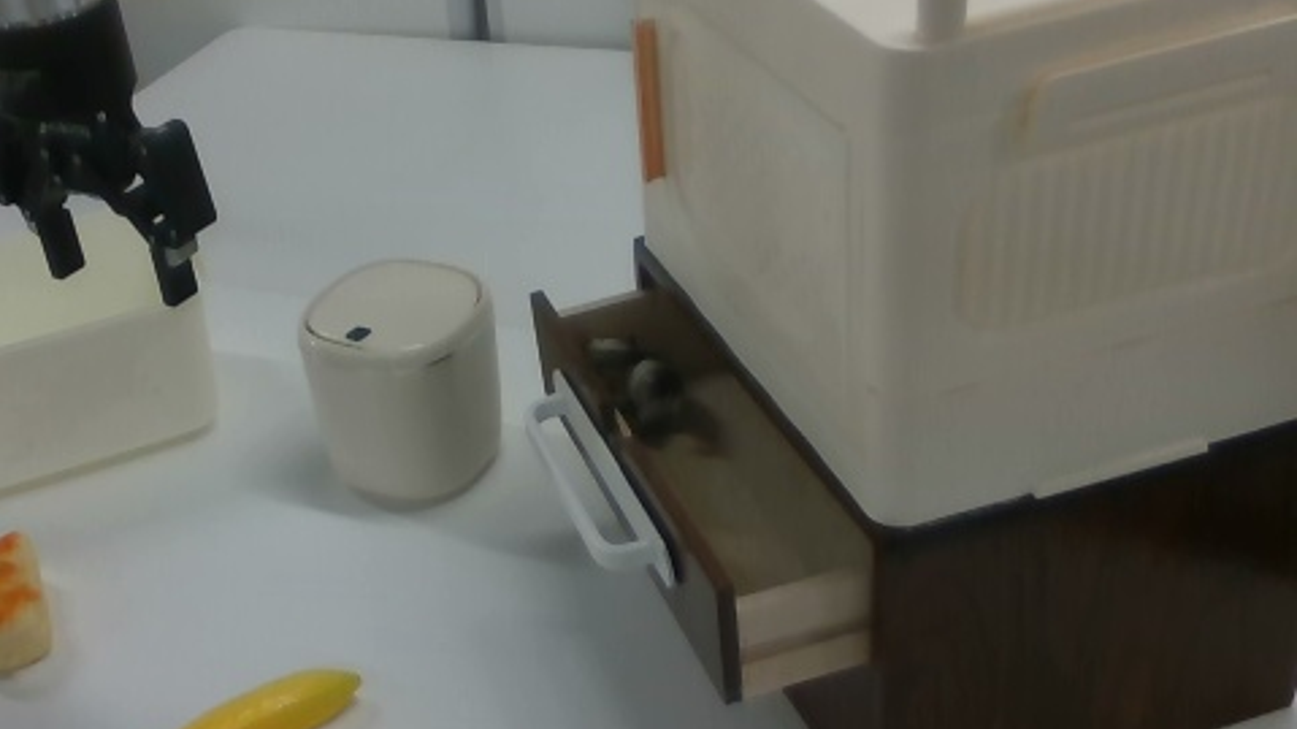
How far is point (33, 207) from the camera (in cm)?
92.3
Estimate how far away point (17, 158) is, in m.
0.928
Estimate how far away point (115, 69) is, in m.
0.846
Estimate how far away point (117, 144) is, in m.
0.854
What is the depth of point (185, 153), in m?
0.853
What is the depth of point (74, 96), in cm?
83.6
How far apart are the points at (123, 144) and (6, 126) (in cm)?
9.6
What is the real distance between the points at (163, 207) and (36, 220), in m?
0.120
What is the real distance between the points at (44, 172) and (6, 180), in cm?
4.9
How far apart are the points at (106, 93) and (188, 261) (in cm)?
10.0
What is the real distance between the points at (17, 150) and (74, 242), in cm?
6.2
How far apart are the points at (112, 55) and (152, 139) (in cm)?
4.9
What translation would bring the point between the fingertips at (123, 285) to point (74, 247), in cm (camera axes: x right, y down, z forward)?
-3.2, -2.4, 2.2
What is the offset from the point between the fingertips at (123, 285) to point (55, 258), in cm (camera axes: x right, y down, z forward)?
-4.1, -1.6, 1.2
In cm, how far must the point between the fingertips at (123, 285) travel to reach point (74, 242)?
4.7
